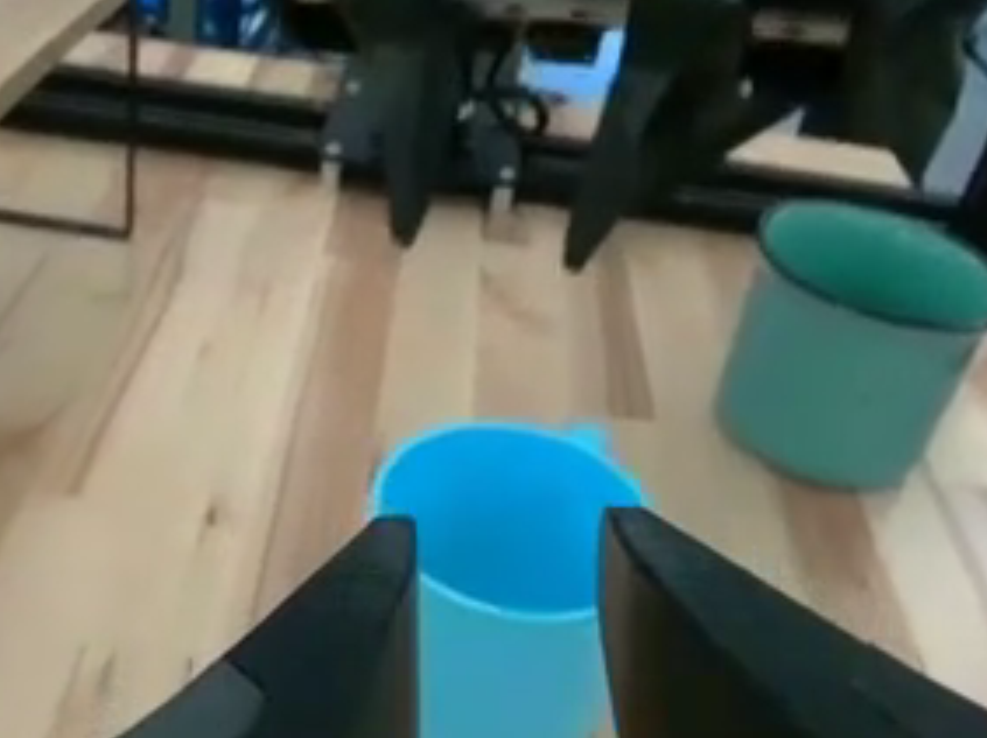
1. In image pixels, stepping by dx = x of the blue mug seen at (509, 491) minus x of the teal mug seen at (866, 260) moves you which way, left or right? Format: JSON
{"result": "left"}
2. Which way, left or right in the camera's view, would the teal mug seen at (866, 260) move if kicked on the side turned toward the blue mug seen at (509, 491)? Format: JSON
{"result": "right"}
